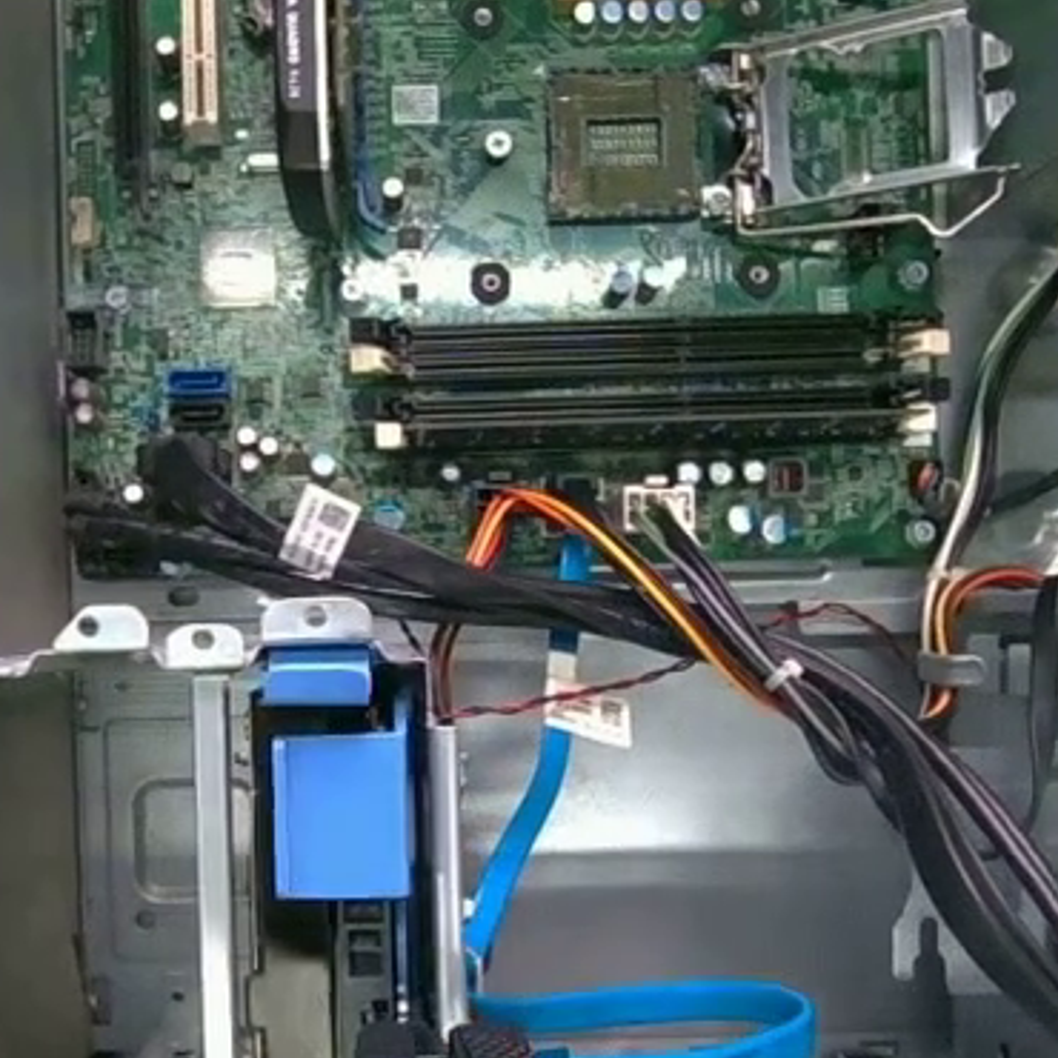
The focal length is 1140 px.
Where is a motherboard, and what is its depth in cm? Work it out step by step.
Position in the image: (410, 241)
Endpoints: (67, 250), (933, 250)
Apparent size = 933 - 67 = 866 px
Physical size ≈ 24.5 cm
Depth = focal length * physical size / apparent size = 1140 * 24.5 / 866 = 32.3 cm
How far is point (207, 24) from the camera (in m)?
0.306
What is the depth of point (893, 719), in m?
0.255
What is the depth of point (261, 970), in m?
0.186
